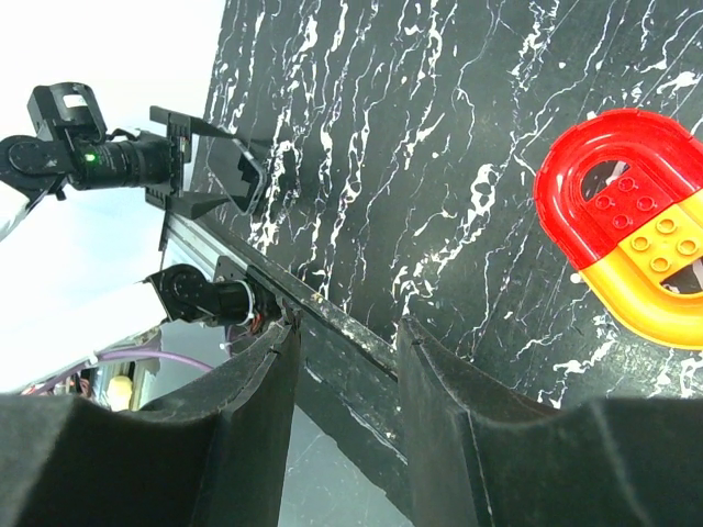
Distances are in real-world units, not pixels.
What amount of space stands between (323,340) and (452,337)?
0.18 metres

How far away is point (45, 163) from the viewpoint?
45.2 cm

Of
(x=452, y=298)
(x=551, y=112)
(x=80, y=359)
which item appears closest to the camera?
(x=551, y=112)

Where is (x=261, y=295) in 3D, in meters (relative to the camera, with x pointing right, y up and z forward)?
(-0.125, -0.039, 0.599)

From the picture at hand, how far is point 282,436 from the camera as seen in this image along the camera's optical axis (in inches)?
4.51

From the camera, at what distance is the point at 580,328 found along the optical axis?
1.064 ft

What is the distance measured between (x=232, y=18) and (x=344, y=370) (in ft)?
1.83

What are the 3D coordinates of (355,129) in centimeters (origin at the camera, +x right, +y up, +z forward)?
(0.4, 15.6, 48.2)

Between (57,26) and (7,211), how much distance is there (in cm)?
32.8

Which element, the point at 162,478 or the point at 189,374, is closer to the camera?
the point at 162,478

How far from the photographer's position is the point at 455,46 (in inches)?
15.52

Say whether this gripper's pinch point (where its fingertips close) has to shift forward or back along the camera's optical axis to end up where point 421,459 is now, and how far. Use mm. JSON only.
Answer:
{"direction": "back", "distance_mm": 49}

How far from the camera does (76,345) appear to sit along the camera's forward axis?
0.45 meters

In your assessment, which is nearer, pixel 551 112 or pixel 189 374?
pixel 551 112

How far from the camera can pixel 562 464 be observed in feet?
0.13

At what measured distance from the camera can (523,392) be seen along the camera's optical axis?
0.35 metres

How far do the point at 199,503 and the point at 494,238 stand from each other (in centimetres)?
34.7

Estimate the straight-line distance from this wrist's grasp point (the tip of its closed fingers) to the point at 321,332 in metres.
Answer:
0.39

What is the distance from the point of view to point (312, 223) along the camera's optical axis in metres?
0.53

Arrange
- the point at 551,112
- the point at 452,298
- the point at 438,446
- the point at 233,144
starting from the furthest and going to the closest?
the point at 233,144 > the point at 452,298 > the point at 551,112 > the point at 438,446

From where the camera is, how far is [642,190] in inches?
10.10

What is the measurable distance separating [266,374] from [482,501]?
0.05 meters

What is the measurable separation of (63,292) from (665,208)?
0.85 meters

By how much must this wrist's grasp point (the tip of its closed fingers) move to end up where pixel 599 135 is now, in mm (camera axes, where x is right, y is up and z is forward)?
(161, 105, 126)

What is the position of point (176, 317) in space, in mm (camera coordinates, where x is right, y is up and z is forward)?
(-212, -60, 519)

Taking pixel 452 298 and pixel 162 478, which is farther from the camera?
pixel 452 298

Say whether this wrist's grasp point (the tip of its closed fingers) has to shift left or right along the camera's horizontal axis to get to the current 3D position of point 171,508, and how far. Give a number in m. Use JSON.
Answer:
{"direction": "left", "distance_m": 0.021}
